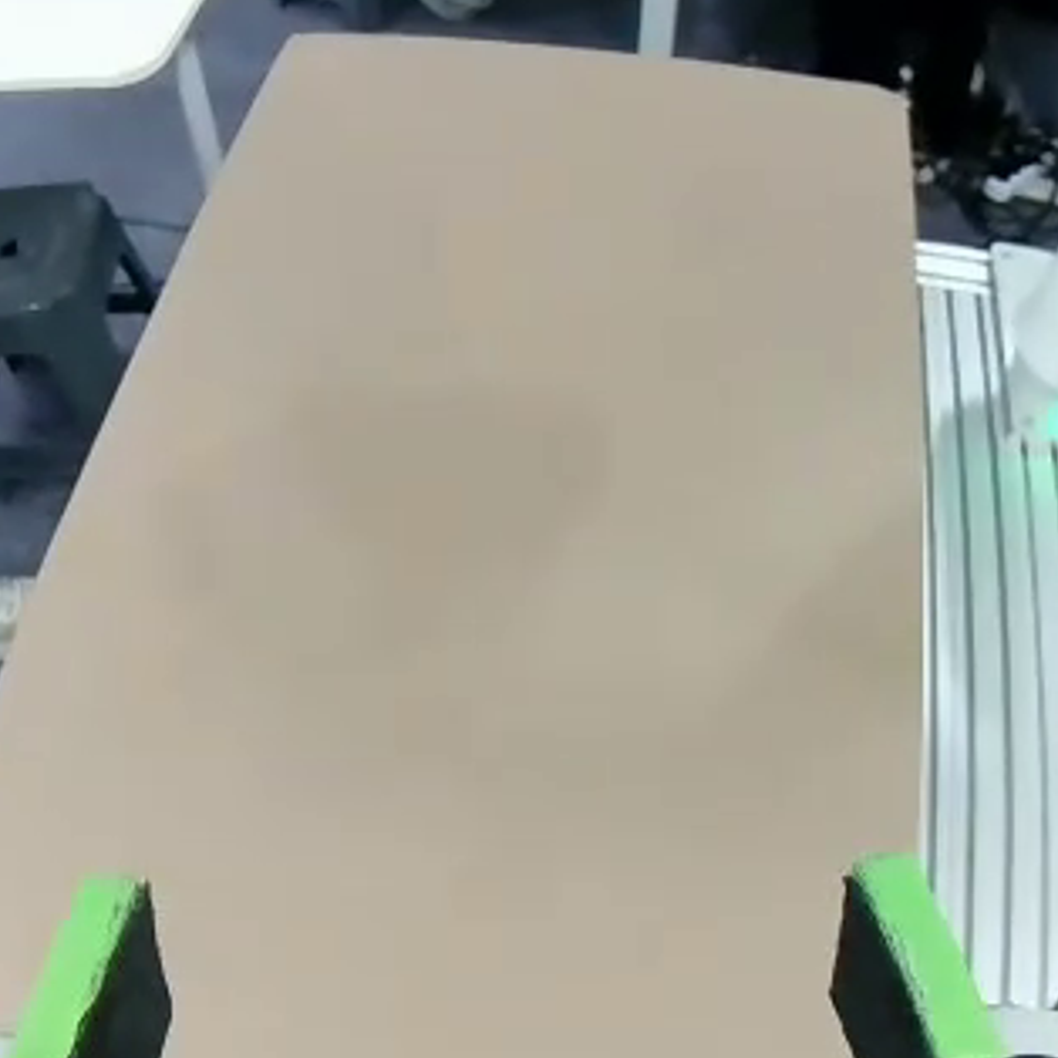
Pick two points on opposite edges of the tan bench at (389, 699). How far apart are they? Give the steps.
Actual size ~ 59.6 cm
Edge pixels: (12, 660), (921, 754)
Apparent size = sqrt((921 - 12)**2 + (754 - 660)**2) = 914 px
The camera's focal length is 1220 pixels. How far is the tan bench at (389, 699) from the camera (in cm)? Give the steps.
Distance = focal length * actual size / apparent size = 1220 * 59.6 / 914 = 79.6 cm
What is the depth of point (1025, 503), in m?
0.985
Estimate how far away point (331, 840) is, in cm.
71.0
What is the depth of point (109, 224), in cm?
170.4
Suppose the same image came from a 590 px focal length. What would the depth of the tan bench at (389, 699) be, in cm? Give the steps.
Distance = focal length * actual size / apparent size = 590 * 59.6 / 914 = 38.5 cm
